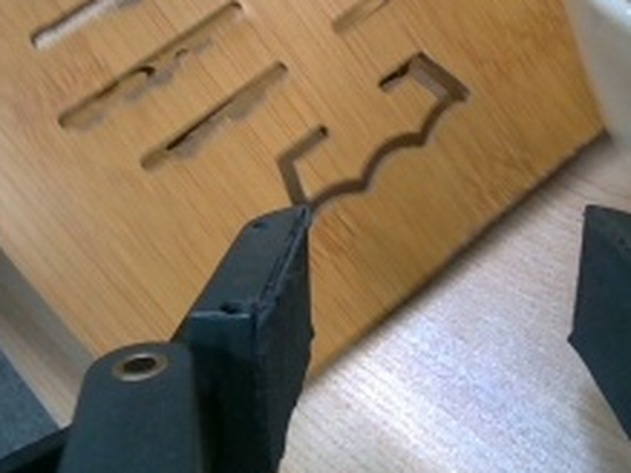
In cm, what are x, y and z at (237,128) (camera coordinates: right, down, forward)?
(-1.6, -2.3, 13.3)

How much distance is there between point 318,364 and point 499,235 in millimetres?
50

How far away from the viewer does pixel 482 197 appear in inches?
5.49

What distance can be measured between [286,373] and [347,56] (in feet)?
0.258

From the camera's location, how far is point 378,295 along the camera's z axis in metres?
0.137

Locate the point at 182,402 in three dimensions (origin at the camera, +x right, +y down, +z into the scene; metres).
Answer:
(-0.013, 0.016, 0.065)

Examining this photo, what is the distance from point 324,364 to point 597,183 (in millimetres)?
75

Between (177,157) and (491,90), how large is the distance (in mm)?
71

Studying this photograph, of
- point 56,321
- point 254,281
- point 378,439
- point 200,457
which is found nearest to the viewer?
point 200,457

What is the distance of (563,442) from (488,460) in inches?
0.54

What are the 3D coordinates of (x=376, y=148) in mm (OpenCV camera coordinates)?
(14, -19, 137)

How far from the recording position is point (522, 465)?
0.110m

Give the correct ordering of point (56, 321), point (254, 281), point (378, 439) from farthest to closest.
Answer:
point (56, 321) → point (378, 439) → point (254, 281)

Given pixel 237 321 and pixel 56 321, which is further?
pixel 56 321

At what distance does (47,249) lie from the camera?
13.0 centimetres

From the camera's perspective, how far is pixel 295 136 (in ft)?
0.443

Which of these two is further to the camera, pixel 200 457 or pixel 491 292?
pixel 491 292

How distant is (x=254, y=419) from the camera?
0.074m

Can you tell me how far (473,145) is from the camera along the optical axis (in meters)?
0.139

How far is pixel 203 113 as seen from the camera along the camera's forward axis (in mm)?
132

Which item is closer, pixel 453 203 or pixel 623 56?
pixel 623 56

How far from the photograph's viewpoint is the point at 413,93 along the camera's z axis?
137mm
